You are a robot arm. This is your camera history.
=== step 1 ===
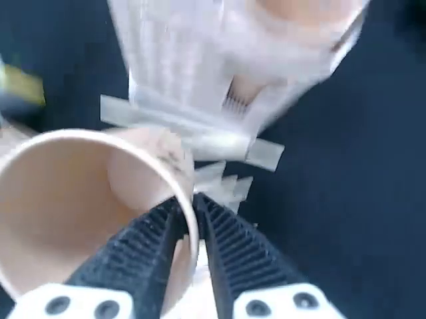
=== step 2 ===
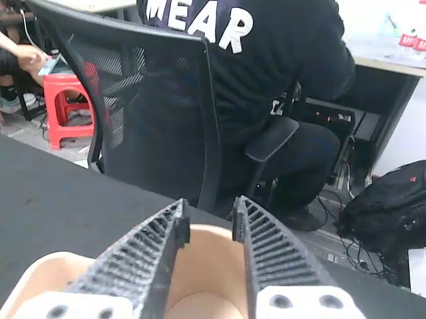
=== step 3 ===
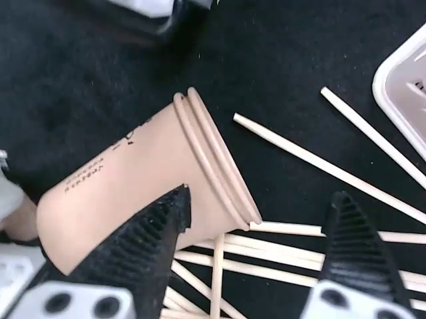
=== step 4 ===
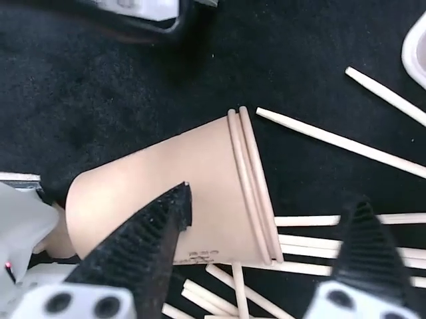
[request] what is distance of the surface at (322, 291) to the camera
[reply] Roughly 7.8 cm.
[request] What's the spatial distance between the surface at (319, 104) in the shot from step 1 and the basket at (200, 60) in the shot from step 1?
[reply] My estimate is 18.8 cm.
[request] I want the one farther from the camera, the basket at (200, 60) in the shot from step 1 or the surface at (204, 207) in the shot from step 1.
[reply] The basket at (200, 60) in the shot from step 1, it's more distant.
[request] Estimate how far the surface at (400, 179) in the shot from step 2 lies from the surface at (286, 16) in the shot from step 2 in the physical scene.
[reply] Around 90.6 cm, point to point.
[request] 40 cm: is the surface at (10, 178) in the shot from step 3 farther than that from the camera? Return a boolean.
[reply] False
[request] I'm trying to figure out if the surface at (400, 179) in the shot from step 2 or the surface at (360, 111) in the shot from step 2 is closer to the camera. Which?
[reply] The surface at (400, 179) in the shot from step 2, it seems.
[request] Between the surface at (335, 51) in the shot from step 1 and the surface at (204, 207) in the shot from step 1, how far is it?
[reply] Somewhere around 10.8 cm.
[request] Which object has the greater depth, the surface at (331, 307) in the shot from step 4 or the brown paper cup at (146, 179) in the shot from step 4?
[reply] I'd go with the brown paper cup at (146, 179) in the shot from step 4.
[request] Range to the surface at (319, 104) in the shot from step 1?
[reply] Around 33.2 cm.
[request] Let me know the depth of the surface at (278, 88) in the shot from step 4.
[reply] Around 18.0 cm.
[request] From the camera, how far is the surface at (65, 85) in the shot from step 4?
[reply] Looks like 18.4 cm.
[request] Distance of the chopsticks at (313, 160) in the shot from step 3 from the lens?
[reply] Roughly 19.1 cm.
